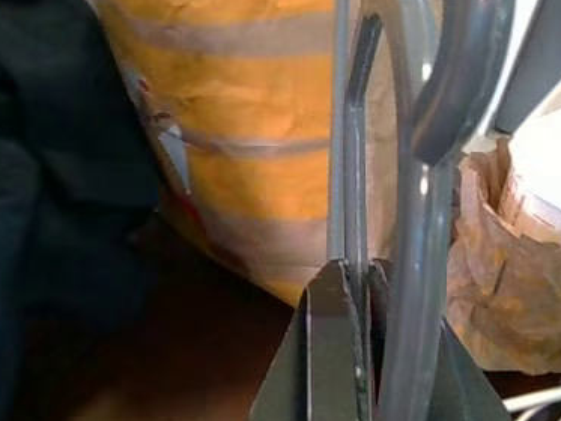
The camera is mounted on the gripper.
Prompt: Please determine whether the surface at (27, 101) is closer to the camera than the surface at (423, 167).
Response: no

Prompt: Checking: how far is the surface at (423, 167) from the surface at (27, 101), in meters?
Response: 0.225 m

Prompt: Camera-wise, the surface at (134, 253) or the surface at (414, 399), which is closer?
Response: the surface at (414, 399)

Prompt: From where this photo was taken, how far away is the surface at (128, 113), in meters?
Response: 0.288 m

Prompt: Given the surface at (100, 115) and the surface at (15, 212), return the one farther from the camera.
Response: the surface at (100, 115)

